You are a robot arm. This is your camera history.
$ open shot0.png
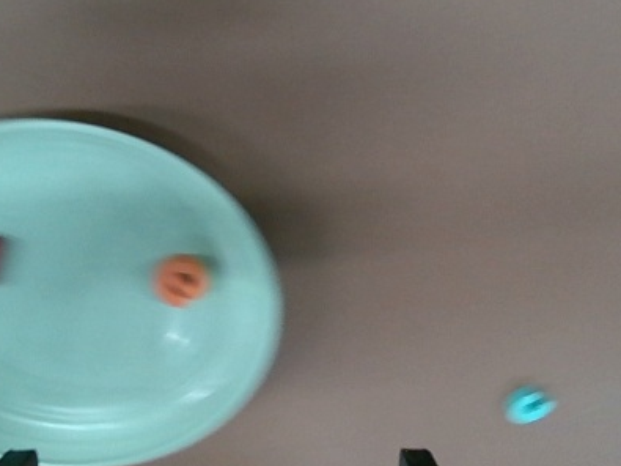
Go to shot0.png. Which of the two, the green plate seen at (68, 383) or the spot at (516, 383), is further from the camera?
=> The spot at (516, 383)
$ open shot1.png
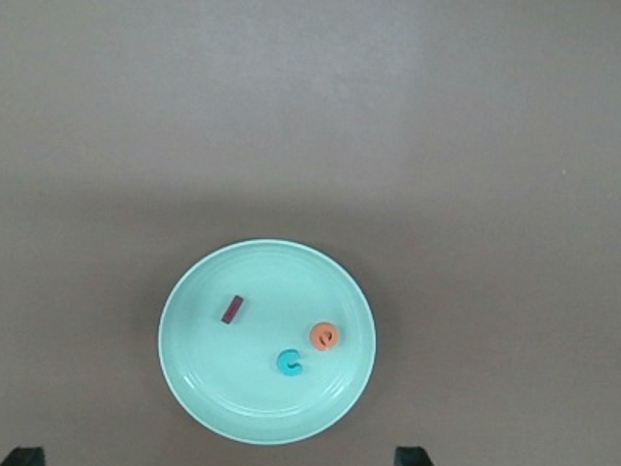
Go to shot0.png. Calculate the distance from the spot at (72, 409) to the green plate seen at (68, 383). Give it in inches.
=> 0.7 inches
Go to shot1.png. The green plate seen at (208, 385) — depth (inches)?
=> 22.7 inches
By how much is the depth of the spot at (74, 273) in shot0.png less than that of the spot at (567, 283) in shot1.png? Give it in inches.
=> 11.7 inches
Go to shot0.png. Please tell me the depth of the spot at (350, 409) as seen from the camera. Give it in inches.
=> 14.5 inches
